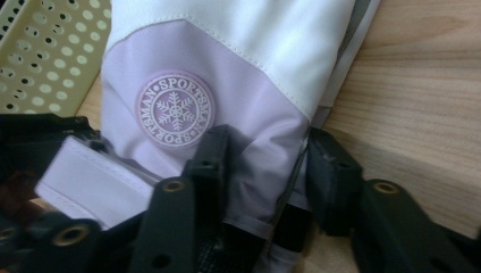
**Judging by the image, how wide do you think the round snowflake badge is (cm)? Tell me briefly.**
2.9 cm or so.

